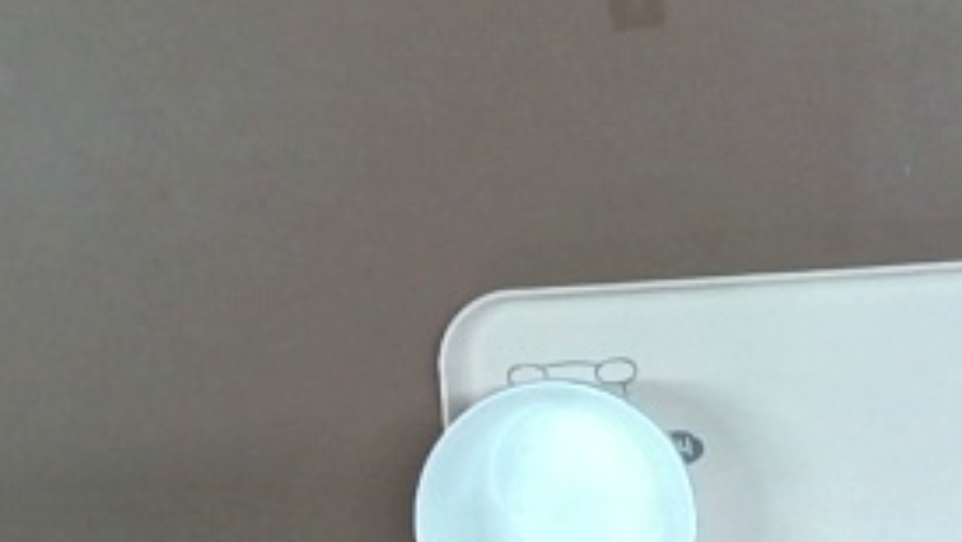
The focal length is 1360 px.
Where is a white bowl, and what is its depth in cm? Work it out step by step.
Pixel: (550, 498)
Edge pixels: (418, 519), (694, 519)
Size in the image = 694 - 418 = 276 px
Actual size ~ 11.8 cm
Distance = focal length * actual size / size in the image = 1360 * 11.8 / 276 = 58.1 cm
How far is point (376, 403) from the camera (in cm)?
62.9
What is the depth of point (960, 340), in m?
0.617
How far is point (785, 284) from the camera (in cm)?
61.7
